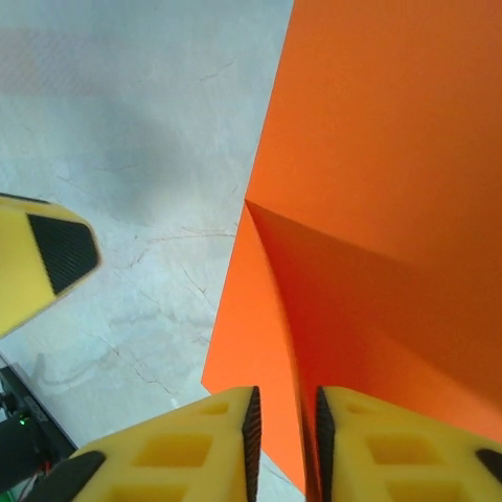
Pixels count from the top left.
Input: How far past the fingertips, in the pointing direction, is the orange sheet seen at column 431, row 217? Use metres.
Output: Roughly 0.022 meters.
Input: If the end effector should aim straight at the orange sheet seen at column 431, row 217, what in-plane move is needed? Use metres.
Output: About 0.034 meters right and 0.037 meters up.
